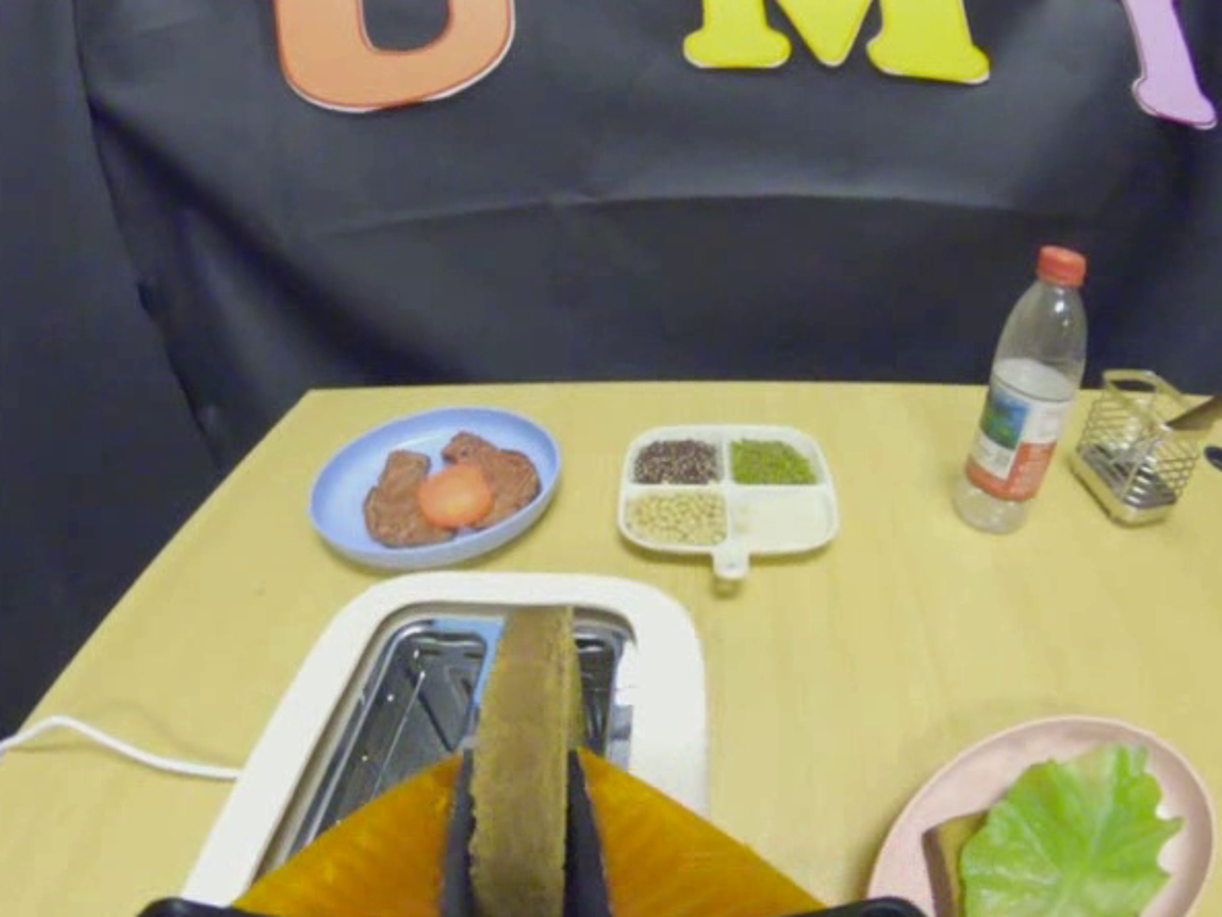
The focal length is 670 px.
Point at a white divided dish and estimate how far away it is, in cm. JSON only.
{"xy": [782, 516], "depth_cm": 46.0}
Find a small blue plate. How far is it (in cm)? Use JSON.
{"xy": [505, 429], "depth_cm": 59.9}
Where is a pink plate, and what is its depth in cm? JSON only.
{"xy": [1056, 738], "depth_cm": 24.1}
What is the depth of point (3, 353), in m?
0.550
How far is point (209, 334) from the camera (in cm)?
78.6
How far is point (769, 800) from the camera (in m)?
0.285
